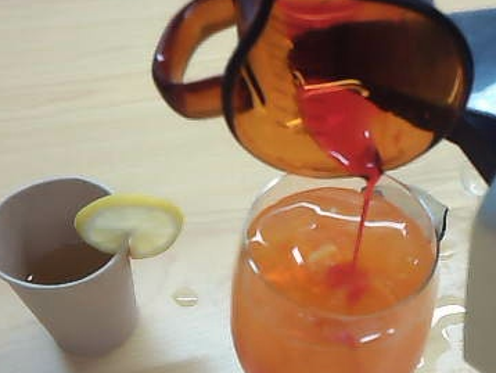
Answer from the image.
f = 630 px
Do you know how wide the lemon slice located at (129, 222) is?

about 0.053 m

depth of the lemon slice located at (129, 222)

about 0.325 m

